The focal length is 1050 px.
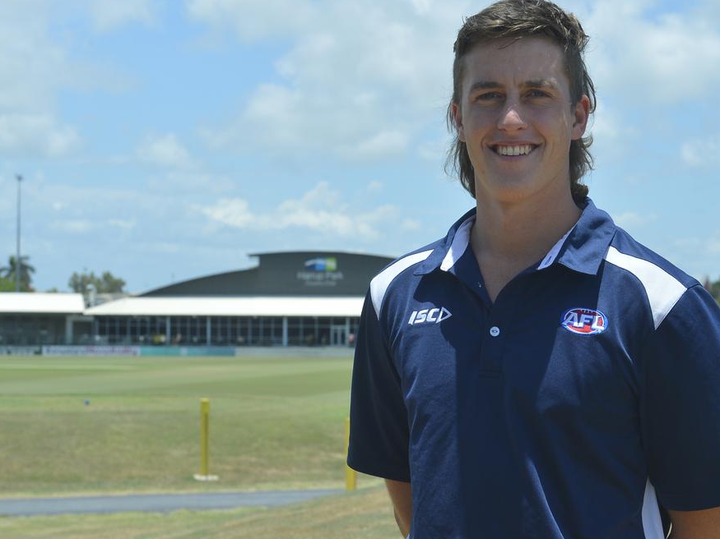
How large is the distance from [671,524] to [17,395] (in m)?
34.2

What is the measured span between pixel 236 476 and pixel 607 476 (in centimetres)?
1921

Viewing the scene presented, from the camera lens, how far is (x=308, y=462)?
74.5ft

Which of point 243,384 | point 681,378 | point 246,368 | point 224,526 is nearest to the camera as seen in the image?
point 681,378

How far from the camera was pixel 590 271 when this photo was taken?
2.49 meters

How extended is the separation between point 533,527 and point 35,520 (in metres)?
14.4

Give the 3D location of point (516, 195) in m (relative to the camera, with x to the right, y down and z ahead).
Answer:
(0.40, -0.19, 2.64)

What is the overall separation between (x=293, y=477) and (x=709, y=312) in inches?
769

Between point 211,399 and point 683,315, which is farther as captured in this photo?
point 211,399

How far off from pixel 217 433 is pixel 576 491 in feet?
75.7

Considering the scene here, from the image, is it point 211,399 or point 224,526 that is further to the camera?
point 211,399

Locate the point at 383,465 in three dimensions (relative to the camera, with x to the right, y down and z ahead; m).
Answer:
(0.07, 0.58, 3.07)

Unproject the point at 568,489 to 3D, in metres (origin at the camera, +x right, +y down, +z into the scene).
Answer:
(0.48, 0.51, 2.42)

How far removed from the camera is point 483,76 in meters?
2.68

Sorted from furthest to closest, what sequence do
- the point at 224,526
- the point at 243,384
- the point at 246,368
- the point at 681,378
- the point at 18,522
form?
the point at 246,368
the point at 243,384
the point at 18,522
the point at 224,526
the point at 681,378

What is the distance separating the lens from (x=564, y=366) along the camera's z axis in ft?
7.91

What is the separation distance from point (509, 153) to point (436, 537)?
3.21ft

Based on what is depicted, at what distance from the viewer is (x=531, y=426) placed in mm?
2434

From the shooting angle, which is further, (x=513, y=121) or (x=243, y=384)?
(x=243, y=384)

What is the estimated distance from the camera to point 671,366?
239 centimetres

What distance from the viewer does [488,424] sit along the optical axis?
8.18 feet

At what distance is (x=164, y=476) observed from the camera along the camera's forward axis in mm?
20785

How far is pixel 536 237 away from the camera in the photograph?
2706 mm
